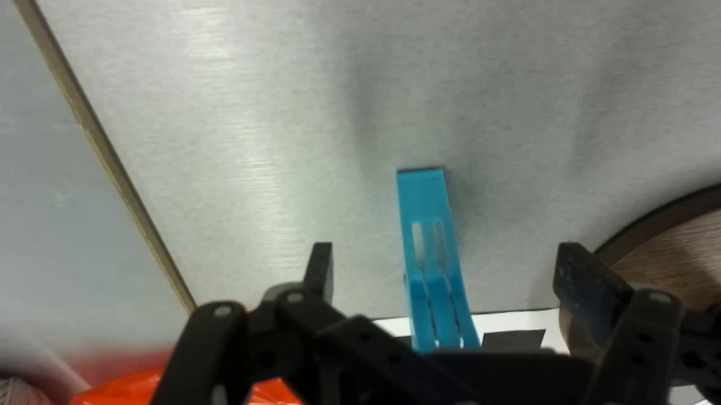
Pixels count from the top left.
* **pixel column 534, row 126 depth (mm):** 175
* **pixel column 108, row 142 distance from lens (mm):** 179
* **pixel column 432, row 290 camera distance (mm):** 161
